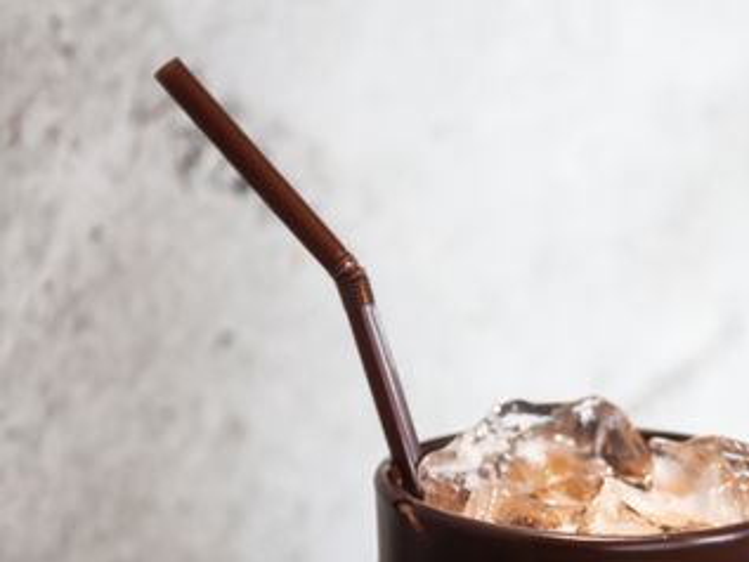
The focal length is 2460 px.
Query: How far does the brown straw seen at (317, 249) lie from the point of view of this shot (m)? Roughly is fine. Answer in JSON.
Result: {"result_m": 0.48}
